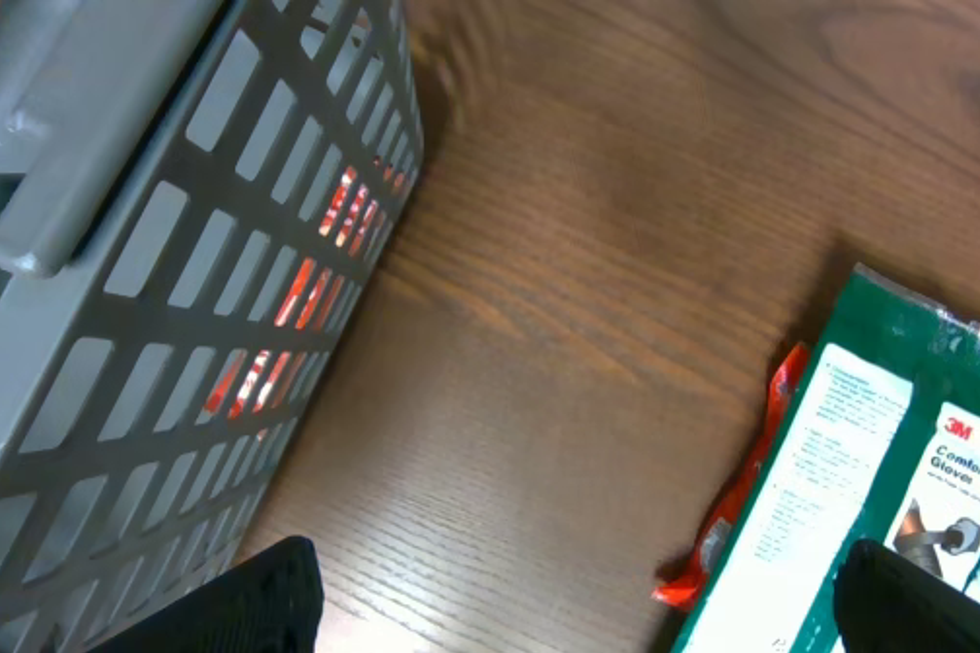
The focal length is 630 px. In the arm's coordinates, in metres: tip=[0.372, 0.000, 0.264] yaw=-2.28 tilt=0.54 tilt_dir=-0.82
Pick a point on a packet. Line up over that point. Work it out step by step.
Packet: at (930, 407)
Spot straight below the gripper: (539, 447)
Error right in the image ≈ 0.203 m
Error up in the image ≈ 0.026 m
Image right, in the arm's axes = (cos(yaw), sin(yaw)) = (cos(-2.28), sin(-2.28)) = (-0.651, -0.759)
Image up, in the arm's axes = (-sin(yaw), cos(yaw)) = (0.759, -0.651)
Move = error right × image right + error up × image up = 0.203 × (-0.651, -0.759) + 0.026 × (0.759, -0.651) = (-0.112, -0.171) m
Goal = tip + move = (0.372, 0.000) + (-0.112, -0.171) = (0.260, -0.171) m
Distance to move = √((-0.112)² + (-0.171)²) = 0.204 m
Already lined up (within 0.02 m)? 0.204 ≥ 0.02, so no
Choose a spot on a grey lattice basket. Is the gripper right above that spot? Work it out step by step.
Grey lattice basket: at (139, 346)
Spot straight below the gripper: (539, 447)
Error right in the image ≈ -0.100 m
Error up in the image ≈ 0.037 m
Image right, in the arm's axes = (cos(yaw), sin(yaw)) = (cos(-2.28), sin(-2.28)) = (-0.651, -0.759)
Image up, in the arm's axes = (-sin(yaw), cos(yaw)) = (0.759, -0.651)
Move = error right × image right + error up × image up = -0.100 × (-0.651, -0.759) + 0.037 × (0.759, -0.651) = (0.093, 0.052) m
Goal = tip + move = (0.372, 0.000) + (0.093, 0.052) = (0.465, 0.052) m
Distance to move = √(0.093² + 0.052²) = 0.107 m
Lined up (within 0.02 m)? 0.107 ≥ 0.02, so no
